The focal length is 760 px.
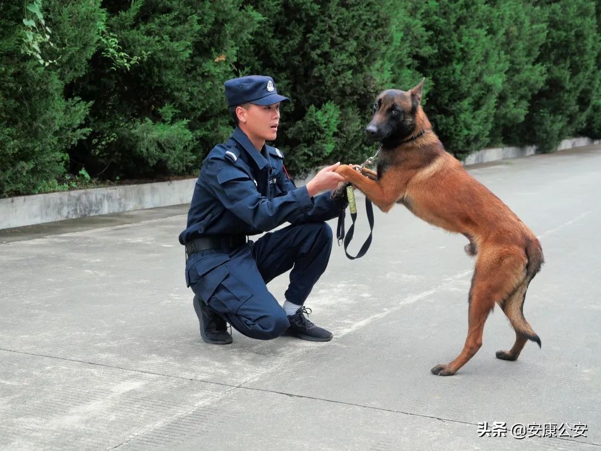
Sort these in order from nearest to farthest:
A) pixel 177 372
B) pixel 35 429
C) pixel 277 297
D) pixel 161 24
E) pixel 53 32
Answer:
pixel 35 429
pixel 177 372
pixel 277 297
pixel 53 32
pixel 161 24

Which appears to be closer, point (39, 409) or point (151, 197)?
point (39, 409)

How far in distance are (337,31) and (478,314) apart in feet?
32.4

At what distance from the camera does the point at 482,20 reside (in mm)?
18359

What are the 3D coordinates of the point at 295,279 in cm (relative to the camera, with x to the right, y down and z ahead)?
(-3, 35, 498)

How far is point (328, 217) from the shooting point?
479 centimetres

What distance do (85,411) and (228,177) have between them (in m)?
1.55

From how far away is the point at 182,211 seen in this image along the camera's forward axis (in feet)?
35.3

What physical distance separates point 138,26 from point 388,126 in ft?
22.9

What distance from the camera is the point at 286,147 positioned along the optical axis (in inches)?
528

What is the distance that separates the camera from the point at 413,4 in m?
16.5

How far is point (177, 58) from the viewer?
10.4 metres

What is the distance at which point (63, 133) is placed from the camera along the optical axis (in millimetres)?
9312

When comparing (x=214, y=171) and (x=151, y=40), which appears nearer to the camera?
(x=214, y=171)

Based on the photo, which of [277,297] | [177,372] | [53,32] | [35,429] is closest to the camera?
[35,429]

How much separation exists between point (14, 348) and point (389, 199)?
8.02ft

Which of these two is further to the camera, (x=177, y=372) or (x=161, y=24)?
(x=161, y=24)

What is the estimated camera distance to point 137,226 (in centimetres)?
927

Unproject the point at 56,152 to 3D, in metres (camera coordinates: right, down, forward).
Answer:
(-2.93, -0.88, 9.12)

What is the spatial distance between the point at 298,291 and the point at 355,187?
86 centimetres

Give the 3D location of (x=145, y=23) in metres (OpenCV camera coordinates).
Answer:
(-2.15, -2.80, 10.54)

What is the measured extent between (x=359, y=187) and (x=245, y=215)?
2.21ft

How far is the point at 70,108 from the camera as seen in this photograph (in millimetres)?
9359
